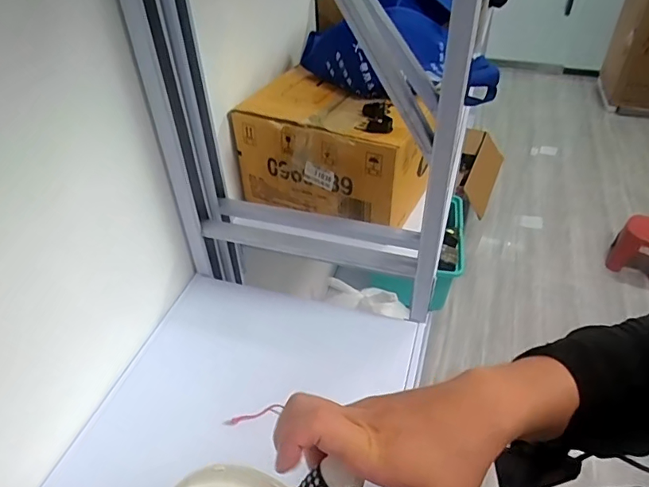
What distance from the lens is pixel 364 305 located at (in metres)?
1.579

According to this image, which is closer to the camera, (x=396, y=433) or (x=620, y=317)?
(x=396, y=433)

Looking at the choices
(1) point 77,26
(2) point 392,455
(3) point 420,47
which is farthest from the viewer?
(3) point 420,47

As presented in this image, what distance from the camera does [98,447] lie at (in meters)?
0.656

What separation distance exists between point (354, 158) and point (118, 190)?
36.9cm

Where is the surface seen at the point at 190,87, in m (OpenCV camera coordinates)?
(-0.193, -0.225, 0.689)

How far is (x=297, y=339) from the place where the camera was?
76.1 centimetres

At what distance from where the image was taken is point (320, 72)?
1011mm

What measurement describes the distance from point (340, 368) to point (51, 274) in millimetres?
442

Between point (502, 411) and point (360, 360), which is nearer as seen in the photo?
point (502, 411)

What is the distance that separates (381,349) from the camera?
0.763 meters

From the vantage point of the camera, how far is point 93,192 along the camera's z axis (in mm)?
662

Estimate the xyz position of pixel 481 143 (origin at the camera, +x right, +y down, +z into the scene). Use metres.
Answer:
(0.816, -0.519, 2.488)

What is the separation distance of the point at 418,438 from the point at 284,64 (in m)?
1.016

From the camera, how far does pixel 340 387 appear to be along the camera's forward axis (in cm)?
76.4

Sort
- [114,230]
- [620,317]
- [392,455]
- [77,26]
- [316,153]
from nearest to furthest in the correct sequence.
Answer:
1. [392,455]
2. [77,26]
3. [114,230]
4. [316,153]
5. [620,317]

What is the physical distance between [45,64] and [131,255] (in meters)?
0.283

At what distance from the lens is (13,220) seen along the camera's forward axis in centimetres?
61.2

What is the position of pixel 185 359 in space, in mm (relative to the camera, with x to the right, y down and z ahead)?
(-210, 175, 726)

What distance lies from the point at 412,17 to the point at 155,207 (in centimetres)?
67.0

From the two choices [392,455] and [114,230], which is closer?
[392,455]

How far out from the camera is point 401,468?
291mm

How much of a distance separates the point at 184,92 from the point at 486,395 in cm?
57.0
